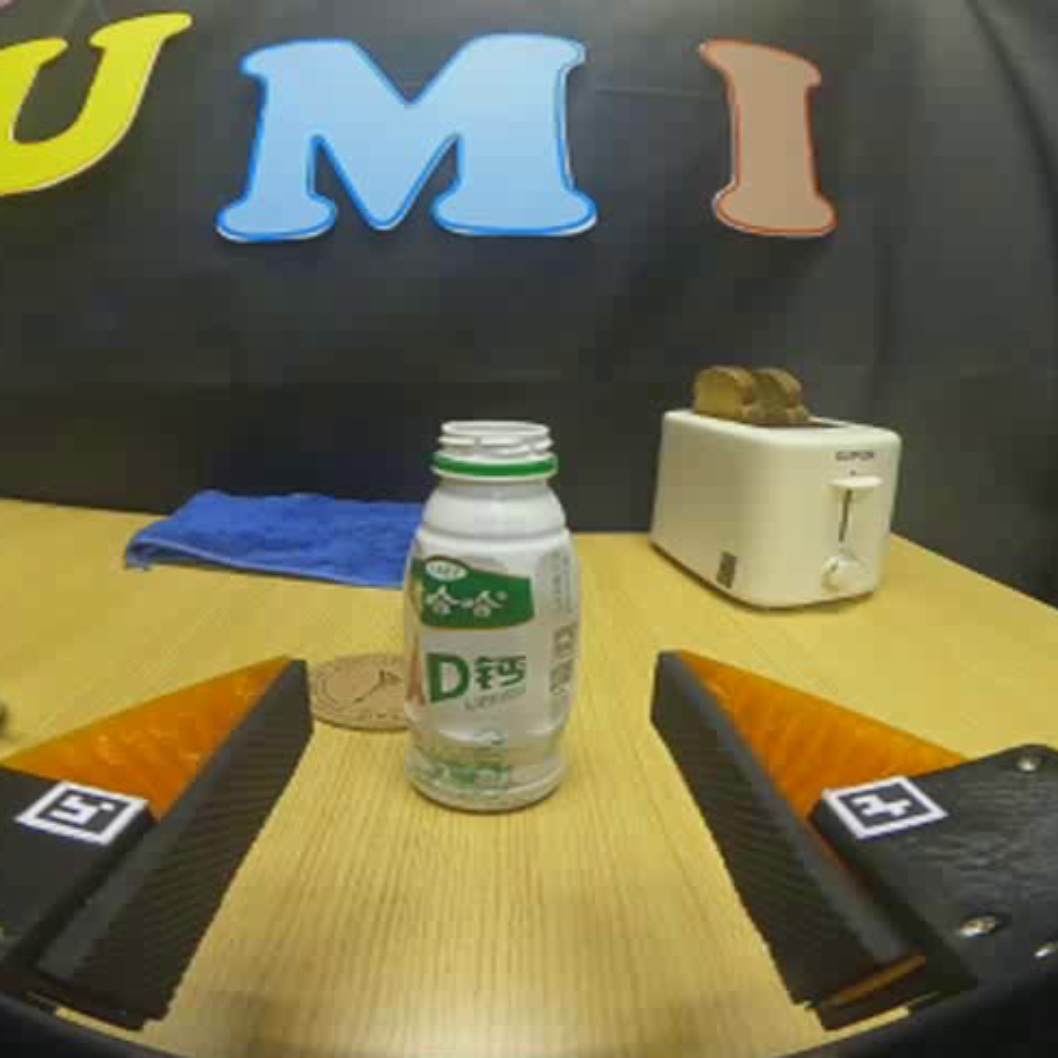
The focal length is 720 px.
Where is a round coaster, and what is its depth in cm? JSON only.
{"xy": [361, 678], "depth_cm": 36.1}
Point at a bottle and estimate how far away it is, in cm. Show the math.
Location: (487, 565)
Opposite edges: (407, 615), (578, 615)
Size in the image = 578 - 407 = 171 px
Actual size ≈ 5.6 cm
Depth = focal length × actual size / size in the image = 720 × 5.6 / 171 = 23.6 cm
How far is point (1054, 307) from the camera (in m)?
0.636
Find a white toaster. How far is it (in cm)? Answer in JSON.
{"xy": [778, 494], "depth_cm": 43.0}
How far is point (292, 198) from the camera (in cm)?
66.1
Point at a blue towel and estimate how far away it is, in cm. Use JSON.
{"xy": [324, 537], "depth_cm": 58.8}
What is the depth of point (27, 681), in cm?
32.5
